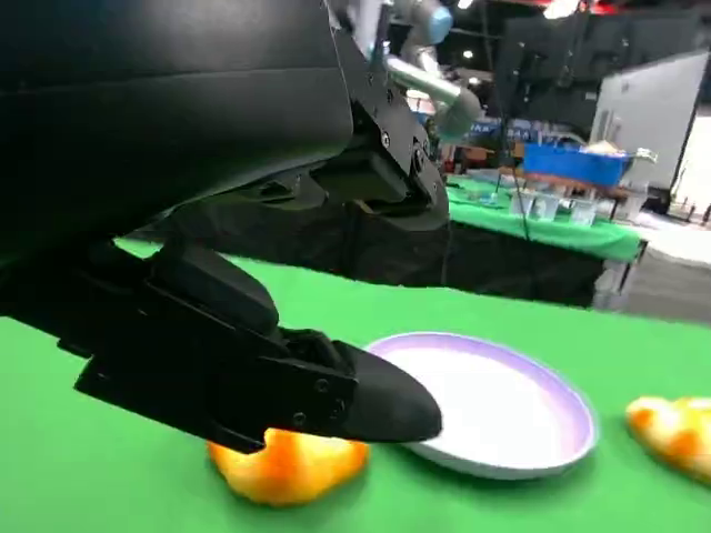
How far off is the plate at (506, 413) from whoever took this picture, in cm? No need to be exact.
37 cm
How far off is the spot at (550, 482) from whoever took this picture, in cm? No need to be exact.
30 cm
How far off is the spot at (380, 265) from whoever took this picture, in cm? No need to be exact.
103 cm
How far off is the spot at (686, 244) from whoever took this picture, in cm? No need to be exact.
121 cm
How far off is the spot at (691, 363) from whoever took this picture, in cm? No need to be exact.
54 cm
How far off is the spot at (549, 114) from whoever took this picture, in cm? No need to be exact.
228 cm
